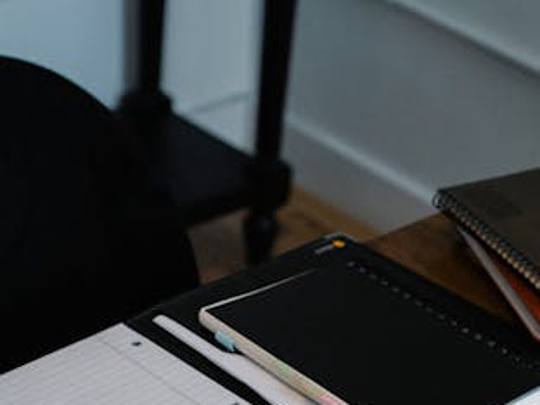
Of the pair the spiral binding @ (x=438, y=312) and the dark wooden leg @ (x=151, y=2), the one farther out is the dark wooden leg.
